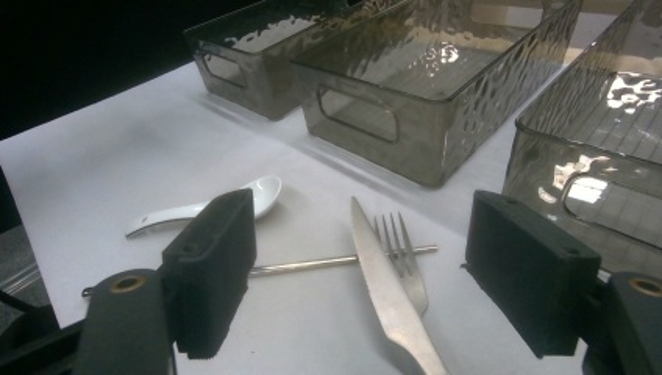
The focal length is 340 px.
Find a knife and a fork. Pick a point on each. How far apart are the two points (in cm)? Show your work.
Knife: at (398, 316), depth ≈ 17.4 cm
Fork: at (400, 253), depth ≈ 22.3 cm
Difference across the image ≈ 2.5 cm
Depth difference = 22.3 − 17.4 = 4.9 cm
Total distance = √(difference across the image² + depth difference²) = √(2.5² + 4.9²) = 5.5 cm
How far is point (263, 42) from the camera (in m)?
0.485
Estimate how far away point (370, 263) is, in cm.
19.7
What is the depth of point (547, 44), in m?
0.306
